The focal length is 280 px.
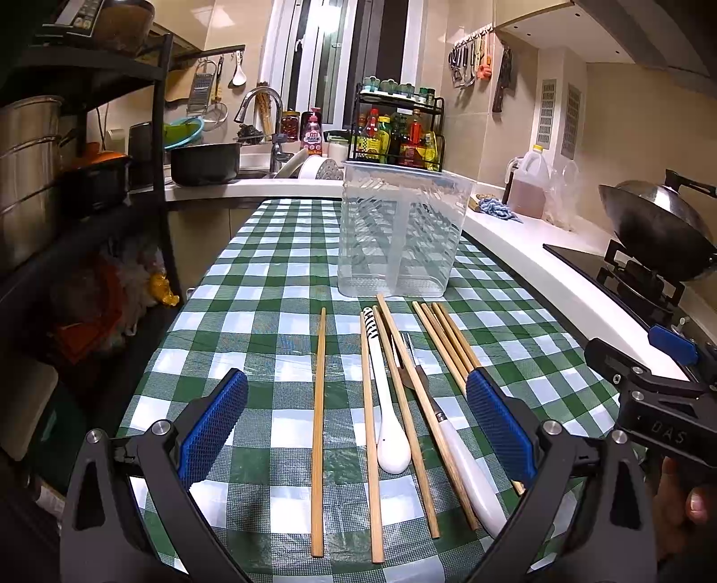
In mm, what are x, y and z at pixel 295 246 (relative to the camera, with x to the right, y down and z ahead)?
(-106, -75, 449)

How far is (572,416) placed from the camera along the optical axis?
7.17 inches

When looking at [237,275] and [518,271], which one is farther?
[518,271]

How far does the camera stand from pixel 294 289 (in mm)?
328

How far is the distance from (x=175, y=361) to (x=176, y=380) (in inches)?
0.88

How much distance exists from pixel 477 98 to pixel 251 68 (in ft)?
3.329

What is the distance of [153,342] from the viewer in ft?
2.056

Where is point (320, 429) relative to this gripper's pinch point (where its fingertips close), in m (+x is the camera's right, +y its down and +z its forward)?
(-0.027, 0.060, 0.040)

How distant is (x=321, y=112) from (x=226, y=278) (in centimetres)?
108.8

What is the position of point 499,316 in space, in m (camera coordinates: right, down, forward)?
(0.180, 0.032, 0.322)

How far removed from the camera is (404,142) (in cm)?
108.9

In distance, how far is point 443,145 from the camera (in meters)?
1.072

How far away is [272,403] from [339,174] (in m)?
0.886

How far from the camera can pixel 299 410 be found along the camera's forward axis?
0.186m

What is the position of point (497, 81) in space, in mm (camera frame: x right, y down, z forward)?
(485, -739, 666)

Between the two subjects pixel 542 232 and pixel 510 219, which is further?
pixel 510 219

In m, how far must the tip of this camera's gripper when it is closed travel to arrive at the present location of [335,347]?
0.123

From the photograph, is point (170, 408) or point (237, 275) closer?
point (170, 408)

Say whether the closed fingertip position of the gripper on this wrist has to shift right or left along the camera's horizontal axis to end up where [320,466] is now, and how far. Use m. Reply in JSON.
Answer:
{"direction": "left", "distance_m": 0.024}

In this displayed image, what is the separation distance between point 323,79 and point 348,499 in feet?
5.015

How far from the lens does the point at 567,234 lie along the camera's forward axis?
0.661m

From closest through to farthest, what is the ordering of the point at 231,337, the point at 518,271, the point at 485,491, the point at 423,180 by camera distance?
the point at 485,491
the point at 231,337
the point at 423,180
the point at 518,271

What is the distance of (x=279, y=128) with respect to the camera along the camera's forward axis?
1.000 meters

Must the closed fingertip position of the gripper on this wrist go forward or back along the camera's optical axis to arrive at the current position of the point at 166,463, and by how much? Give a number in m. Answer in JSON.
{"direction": "back", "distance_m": 0.084}

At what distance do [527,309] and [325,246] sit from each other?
0.337 m

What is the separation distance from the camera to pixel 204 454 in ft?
0.207

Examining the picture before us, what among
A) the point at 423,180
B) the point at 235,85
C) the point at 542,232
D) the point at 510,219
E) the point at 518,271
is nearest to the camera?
the point at 423,180
